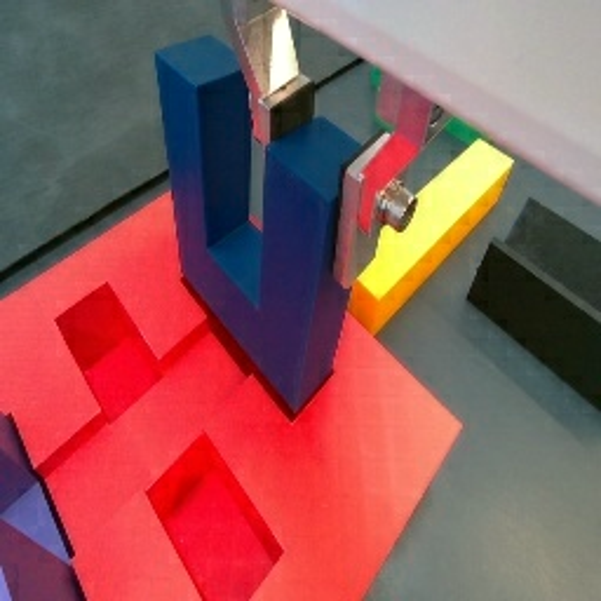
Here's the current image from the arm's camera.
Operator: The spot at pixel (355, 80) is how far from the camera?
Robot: 489 mm
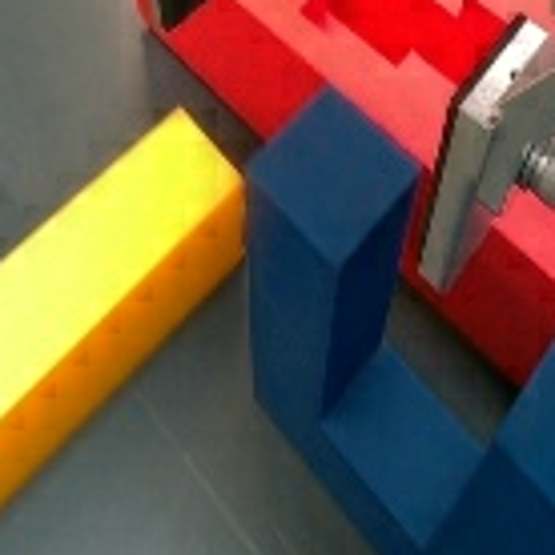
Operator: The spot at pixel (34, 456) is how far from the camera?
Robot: 214 mm
